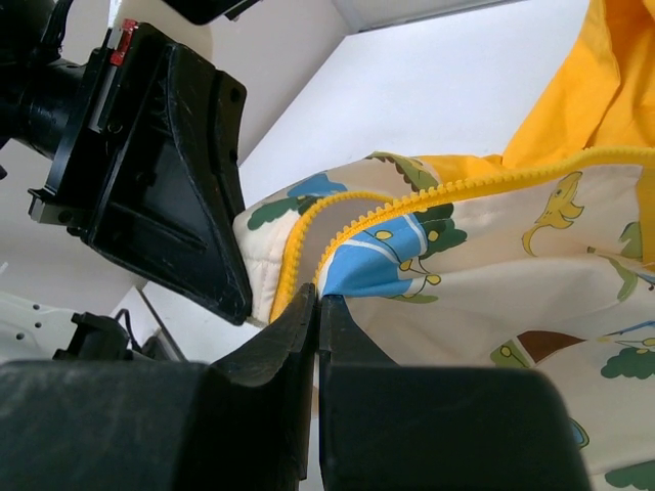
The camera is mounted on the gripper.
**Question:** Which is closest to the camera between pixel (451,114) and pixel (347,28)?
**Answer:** pixel (451,114)

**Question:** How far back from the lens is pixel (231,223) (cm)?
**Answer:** 17.4 cm

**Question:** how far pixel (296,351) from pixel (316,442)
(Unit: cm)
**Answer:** 3.0 cm

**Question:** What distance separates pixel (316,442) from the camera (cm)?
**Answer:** 5.6 cm

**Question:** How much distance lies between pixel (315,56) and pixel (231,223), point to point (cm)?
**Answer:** 81.9 cm

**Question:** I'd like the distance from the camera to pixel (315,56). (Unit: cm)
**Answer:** 88.7 cm

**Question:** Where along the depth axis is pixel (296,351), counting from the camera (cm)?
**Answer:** 8.5 cm

